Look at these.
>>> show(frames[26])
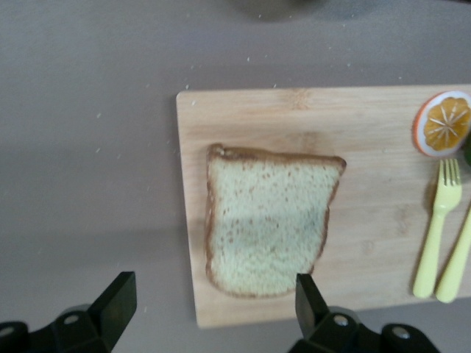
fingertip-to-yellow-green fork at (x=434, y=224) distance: 9.5 in
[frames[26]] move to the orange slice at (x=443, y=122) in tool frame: right: 7.6 in / up: 3.9 in / forward: 3.7 in
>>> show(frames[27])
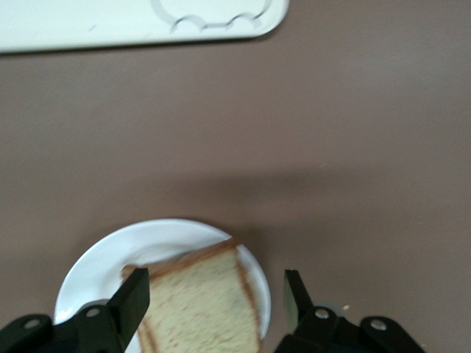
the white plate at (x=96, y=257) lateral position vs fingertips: left: 5.2 in
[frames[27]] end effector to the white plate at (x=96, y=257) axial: 4.9 in
